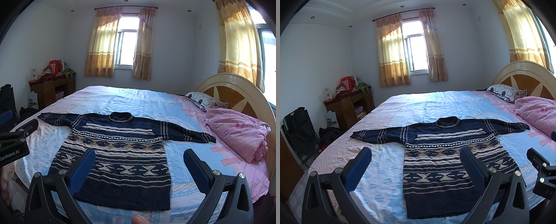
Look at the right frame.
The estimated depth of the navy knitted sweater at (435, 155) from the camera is 0.40 m.
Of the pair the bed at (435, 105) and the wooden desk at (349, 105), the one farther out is the wooden desk.
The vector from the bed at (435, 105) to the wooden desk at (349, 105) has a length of 1.56 m.
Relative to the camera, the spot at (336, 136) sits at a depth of 1.38 m.
